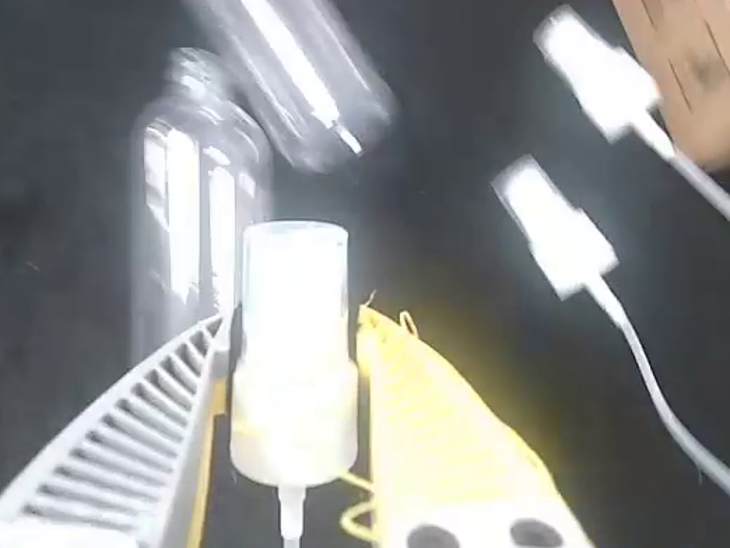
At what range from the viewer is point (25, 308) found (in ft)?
0.706

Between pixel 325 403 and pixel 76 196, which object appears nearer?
pixel 325 403

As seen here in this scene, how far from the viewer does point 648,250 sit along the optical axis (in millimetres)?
238

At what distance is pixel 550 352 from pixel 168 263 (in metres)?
0.137

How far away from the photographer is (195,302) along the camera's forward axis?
0.215 metres

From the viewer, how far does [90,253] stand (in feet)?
0.722

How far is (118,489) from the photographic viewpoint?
3.28 inches

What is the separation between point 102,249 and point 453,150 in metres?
0.133

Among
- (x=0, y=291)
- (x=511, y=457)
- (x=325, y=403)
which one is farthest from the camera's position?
(x=0, y=291)

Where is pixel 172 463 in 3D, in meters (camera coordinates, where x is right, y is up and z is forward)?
(-0.027, -0.027, 0.090)

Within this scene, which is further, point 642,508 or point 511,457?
point 642,508

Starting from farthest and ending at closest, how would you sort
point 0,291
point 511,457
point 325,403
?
1. point 0,291
2. point 325,403
3. point 511,457

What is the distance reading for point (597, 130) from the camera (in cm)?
24.3

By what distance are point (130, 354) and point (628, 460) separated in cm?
17.2

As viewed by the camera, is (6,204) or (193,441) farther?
(6,204)

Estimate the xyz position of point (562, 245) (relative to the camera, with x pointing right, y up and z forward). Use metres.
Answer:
(0.070, 0.010, 0.232)

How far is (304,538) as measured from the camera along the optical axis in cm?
21.2

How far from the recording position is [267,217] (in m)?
0.222

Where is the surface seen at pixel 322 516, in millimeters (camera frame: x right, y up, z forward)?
(-14, -80, 214)

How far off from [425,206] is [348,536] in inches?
4.55

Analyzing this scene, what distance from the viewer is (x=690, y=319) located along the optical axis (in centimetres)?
23.5

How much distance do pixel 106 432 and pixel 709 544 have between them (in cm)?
20.9
